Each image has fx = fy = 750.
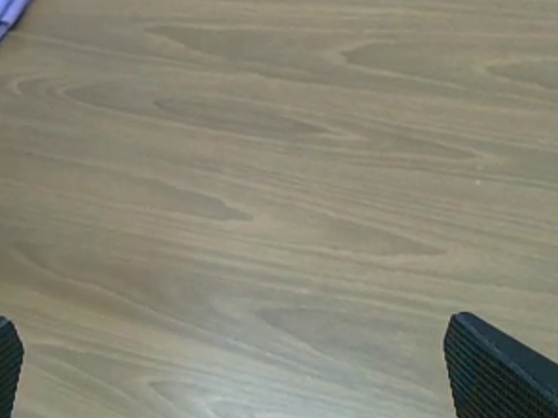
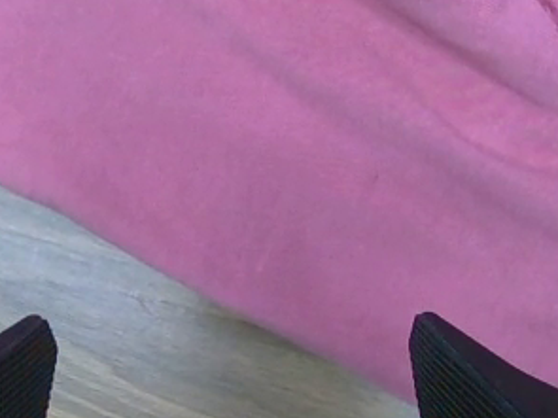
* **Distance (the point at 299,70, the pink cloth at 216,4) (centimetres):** 2.8
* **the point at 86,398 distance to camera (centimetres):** 22.2
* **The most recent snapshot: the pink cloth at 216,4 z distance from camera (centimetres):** 19.9
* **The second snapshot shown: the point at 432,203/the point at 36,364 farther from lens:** point at 432,203
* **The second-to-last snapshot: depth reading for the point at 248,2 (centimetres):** 62.4
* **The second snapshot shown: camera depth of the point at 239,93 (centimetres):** 20.2
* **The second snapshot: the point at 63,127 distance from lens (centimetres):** 20.9
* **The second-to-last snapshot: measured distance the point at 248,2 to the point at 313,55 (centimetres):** 9.0
